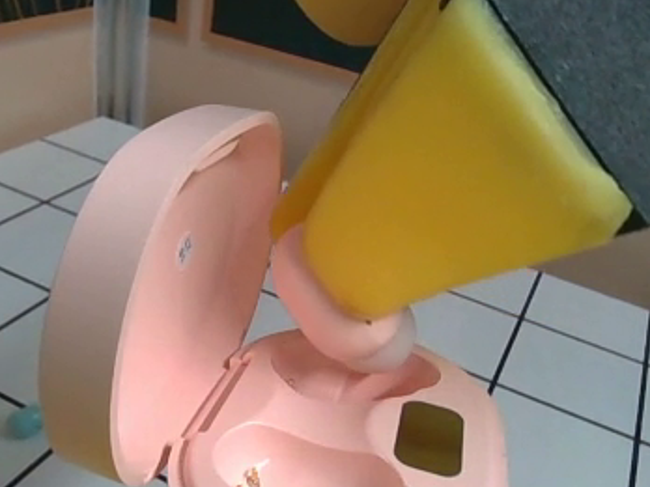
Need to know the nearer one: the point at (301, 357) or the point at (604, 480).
The point at (301, 357).
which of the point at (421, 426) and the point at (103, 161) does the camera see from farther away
The point at (103, 161).
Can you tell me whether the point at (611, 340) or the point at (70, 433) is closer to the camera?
The point at (70, 433).
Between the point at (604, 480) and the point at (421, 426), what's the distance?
About 40.3 centimeters.
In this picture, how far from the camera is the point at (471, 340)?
About 55.9 centimeters.
